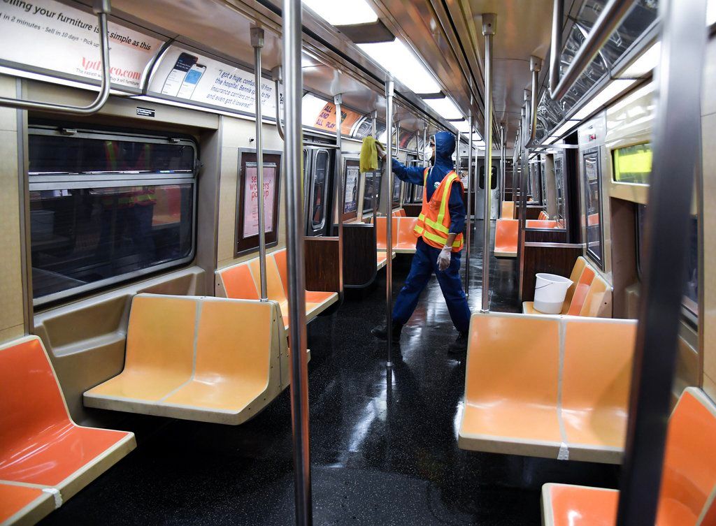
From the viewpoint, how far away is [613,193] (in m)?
3.54

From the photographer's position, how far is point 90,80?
9.01 ft

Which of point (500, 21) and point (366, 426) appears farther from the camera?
point (366, 426)

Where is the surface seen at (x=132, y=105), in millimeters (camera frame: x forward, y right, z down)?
(3162, -1390, -969)

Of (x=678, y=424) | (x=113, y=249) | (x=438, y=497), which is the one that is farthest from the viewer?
(x=113, y=249)

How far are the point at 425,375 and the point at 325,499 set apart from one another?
6.06 feet

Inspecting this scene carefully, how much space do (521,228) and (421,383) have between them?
1.72m

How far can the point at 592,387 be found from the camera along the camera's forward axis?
2.63 m

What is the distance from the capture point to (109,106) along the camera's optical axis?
2992mm

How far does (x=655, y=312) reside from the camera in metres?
0.50

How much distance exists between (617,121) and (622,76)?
61 centimetres

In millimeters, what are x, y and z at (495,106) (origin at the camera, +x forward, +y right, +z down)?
(6840, 1831, -2088)

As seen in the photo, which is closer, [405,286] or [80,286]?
[80,286]

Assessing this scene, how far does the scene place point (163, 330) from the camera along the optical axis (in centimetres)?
329

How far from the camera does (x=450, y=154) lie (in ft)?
15.7

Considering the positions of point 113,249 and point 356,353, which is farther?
point 356,353

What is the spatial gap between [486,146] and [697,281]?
132 centimetres

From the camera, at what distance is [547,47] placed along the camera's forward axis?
11.4ft

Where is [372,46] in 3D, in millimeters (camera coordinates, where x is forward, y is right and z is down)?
(3049, 85, -1288)

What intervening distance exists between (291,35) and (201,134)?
11.5ft

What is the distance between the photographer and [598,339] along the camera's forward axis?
2.64 meters

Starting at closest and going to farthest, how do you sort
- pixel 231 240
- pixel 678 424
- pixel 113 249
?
pixel 678 424, pixel 113 249, pixel 231 240

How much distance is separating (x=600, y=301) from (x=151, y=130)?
3300 millimetres
